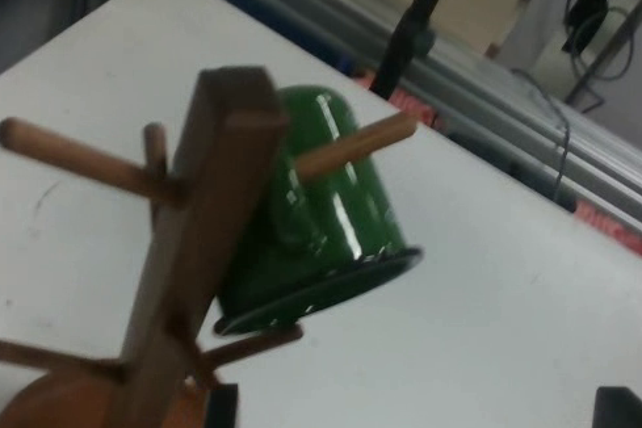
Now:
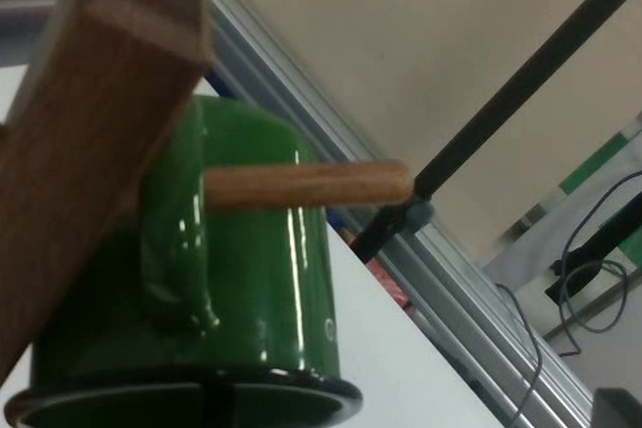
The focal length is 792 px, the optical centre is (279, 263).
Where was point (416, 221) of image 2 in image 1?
[424, 45]
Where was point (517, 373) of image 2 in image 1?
[550, 142]
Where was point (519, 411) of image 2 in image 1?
[560, 174]
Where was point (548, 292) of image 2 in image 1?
[564, 48]
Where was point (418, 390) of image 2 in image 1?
[466, 195]
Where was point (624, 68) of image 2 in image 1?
out of view
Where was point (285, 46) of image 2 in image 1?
out of view
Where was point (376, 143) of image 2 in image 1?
out of view
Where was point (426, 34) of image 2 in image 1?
out of view
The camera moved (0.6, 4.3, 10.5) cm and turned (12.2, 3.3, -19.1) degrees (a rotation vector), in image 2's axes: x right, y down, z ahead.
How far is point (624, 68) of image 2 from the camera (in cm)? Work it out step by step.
Match in image 1: out of view, so can't triangulate
Depth ≈ 73.9 cm
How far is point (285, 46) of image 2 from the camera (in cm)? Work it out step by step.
Match in image 1: out of view, so can't triangulate
Depth ≈ 93.9 cm
